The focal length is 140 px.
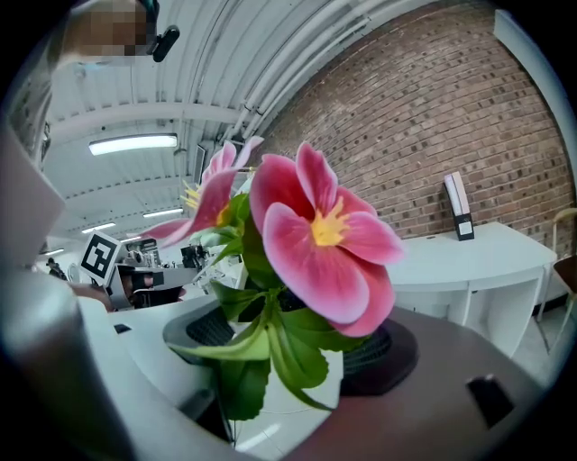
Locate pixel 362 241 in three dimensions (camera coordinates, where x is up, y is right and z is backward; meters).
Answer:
(-0.007, 0.040, -0.068)

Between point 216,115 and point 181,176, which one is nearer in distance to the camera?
point 216,115

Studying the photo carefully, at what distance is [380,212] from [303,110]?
4.440 ft

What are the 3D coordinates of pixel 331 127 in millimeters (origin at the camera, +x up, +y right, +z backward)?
(938, 400, -1059)

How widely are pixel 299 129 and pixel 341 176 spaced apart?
30.54 inches

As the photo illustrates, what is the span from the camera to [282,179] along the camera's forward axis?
0.070 metres

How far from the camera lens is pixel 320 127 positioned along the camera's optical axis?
114.1 centimetres

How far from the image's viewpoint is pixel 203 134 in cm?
184.5

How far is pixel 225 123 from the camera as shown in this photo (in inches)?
71.30

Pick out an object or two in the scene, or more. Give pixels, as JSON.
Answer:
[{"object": "flowers", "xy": [315, 235]}]

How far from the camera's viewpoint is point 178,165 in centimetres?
231.5

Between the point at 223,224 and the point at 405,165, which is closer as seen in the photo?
the point at 223,224

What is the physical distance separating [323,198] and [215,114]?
2342 millimetres

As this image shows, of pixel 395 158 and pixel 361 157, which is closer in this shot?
pixel 395 158

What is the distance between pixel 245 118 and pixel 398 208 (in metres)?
1.994

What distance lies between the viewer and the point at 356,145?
0.940 m

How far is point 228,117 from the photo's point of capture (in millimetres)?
1568

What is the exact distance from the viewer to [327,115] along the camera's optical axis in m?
1.049
